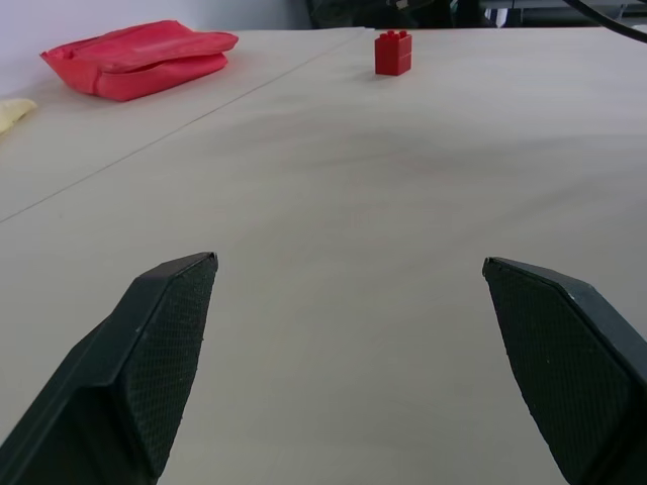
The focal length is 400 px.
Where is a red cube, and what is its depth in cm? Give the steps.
Position in the image: (392, 54)
Edges: (374, 53), (411, 53)
Apparent size = 411 − 374 = 37 px
Physical size ≈ 4.8 cm
Distance from the camera = focal length × physical size / apparent size = 400 × 4.8 / 37 = 51.9 cm
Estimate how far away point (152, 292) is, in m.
0.07
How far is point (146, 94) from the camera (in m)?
0.54
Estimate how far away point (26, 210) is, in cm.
31.7
